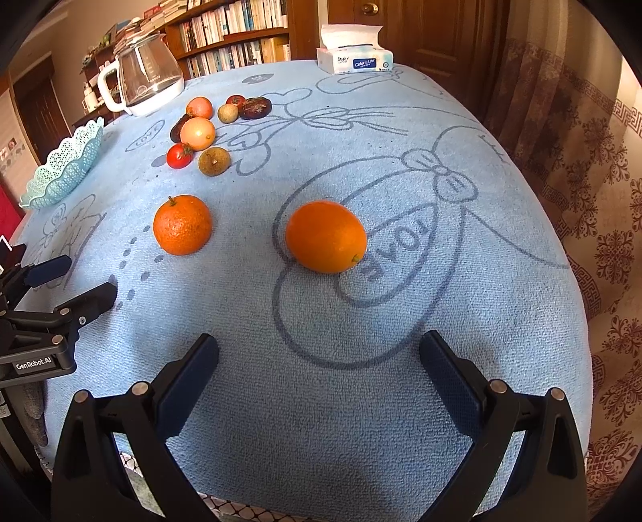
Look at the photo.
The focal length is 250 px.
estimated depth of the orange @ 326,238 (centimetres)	11
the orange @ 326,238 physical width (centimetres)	4
